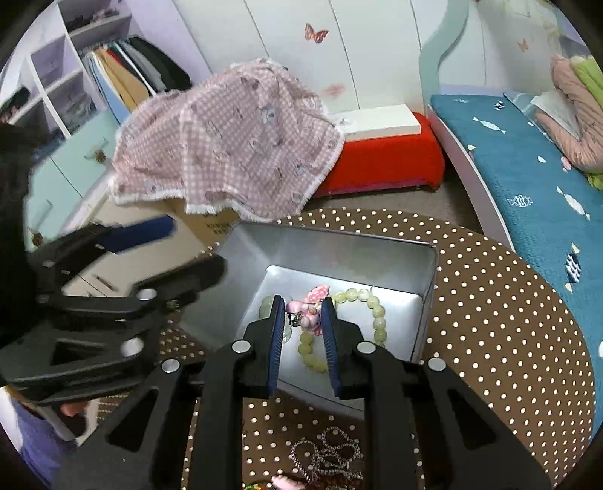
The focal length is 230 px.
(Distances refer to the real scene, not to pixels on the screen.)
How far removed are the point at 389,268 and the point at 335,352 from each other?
84 millimetres

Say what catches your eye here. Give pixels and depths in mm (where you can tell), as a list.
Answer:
- tin [339,245]: 148 mm
- silver chain necklace [328,452]
- table [508,339]
- green bead bracelet [375,311]
- small pink charm [307,318]: 130 mm

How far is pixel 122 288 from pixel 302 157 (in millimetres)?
945

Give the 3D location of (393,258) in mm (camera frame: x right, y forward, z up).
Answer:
(57, 135, -8)

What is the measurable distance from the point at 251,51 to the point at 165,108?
1.792ft

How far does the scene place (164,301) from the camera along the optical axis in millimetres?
86

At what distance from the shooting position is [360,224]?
0.221m

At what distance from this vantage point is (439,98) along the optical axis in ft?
2.851

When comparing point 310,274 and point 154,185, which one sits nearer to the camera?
point 310,274

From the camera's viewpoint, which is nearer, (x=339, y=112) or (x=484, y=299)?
(x=484, y=299)

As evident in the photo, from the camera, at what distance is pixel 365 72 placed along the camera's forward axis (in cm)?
94.0

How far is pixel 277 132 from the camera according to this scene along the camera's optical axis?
2.974ft

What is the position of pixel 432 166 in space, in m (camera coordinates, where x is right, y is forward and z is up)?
(0.643, 0.958, 0.389)

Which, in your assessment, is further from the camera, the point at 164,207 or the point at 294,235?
the point at 164,207

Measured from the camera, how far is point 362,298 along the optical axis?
0.169m

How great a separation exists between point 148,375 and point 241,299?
131 millimetres

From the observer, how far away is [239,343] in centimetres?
7.8

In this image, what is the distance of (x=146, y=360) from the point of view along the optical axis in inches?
2.37
